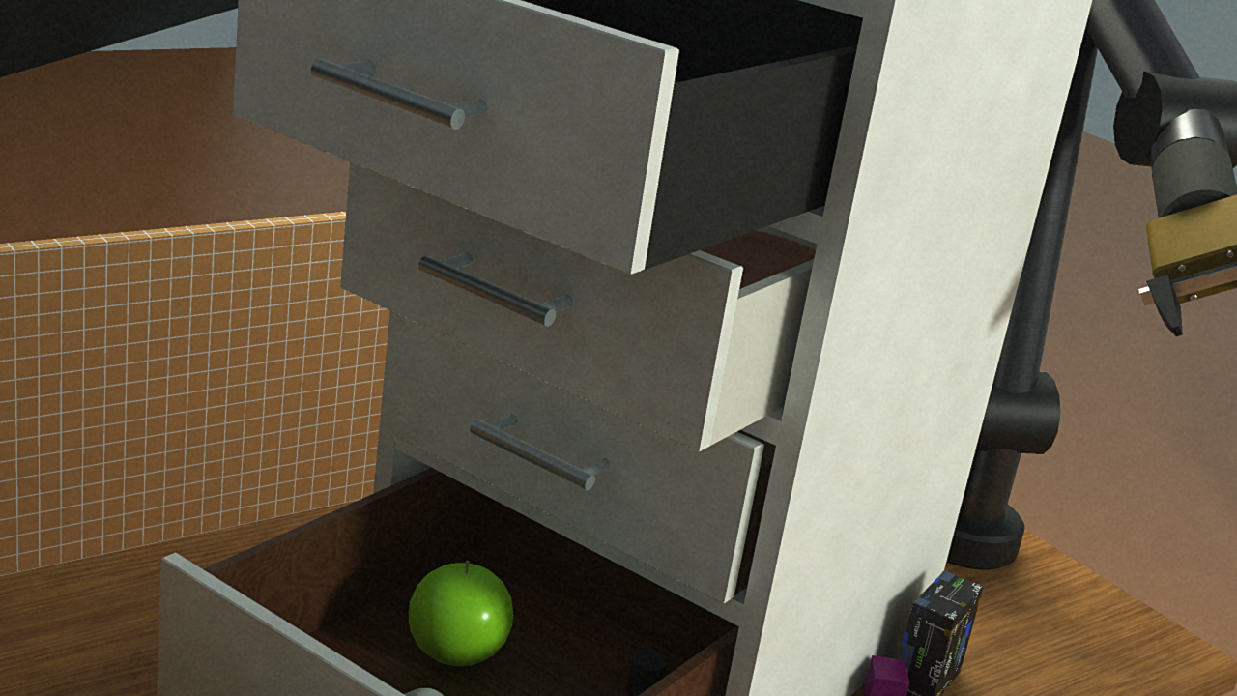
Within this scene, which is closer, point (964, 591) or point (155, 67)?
point (964, 591)

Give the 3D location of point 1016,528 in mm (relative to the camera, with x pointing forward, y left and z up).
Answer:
(1479, -368, -167)

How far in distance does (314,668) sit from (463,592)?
0.19m

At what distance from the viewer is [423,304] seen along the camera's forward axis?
1.06m

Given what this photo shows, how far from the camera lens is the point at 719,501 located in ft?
3.42

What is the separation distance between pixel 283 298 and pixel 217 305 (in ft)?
0.23

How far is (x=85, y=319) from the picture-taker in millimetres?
1513

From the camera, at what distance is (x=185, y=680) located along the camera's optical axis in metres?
1.07

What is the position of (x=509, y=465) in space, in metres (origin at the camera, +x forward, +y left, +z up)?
(1.147, 0.078, -0.084)

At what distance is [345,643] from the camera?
1.19 m

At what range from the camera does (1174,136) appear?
4.138 ft

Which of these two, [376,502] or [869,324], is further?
[376,502]

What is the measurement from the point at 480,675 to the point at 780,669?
0.23 metres

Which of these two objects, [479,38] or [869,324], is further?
[869,324]

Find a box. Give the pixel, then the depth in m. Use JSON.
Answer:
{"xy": [939, 633], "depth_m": 1.233}

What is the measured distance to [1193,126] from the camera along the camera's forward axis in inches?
49.71

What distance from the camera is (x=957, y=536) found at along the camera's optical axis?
4.782 ft

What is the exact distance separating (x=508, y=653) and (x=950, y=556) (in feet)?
1.53
